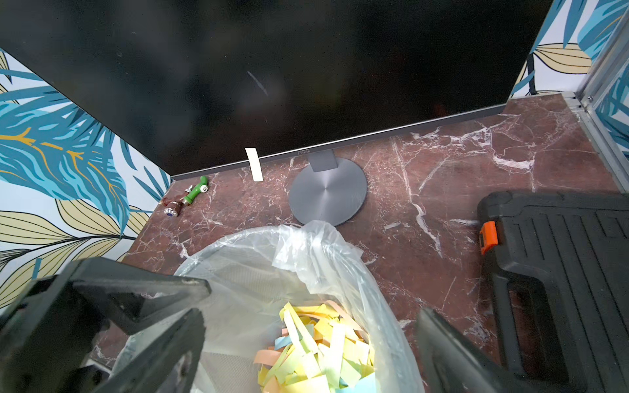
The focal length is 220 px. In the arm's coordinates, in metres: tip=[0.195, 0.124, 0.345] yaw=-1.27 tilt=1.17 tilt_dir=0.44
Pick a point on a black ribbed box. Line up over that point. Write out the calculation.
Black ribbed box: at (561, 254)
Where the gripper would land: (373, 365)
Error right in the picture ≈ 0.261 m
Error up in the picture ≈ 0.105 m
Picture right, in the arm's axes = (cos(yaw), sin(yaw)) = (cos(-1.27), sin(-1.27)) = (0.296, -0.955)
Picture up, in the arm's axes = (-sin(yaw), cos(yaw)) = (0.955, 0.296)
Move = error right · picture right + error up · picture up = 0.261 · (0.296, -0.955) + 0.105 · (0.955, 0.296) = (0.178, -0.218) m
New position = tip + move = (0.195, 0.124) + (0.178, -0.218) = (0.373, -0.094) m
Distance to move = √(0.178² + (-0.218)²) = 0.281 m
Lined up before the move (within 0.02 m)? 0.281 ≥ 0.02, so no
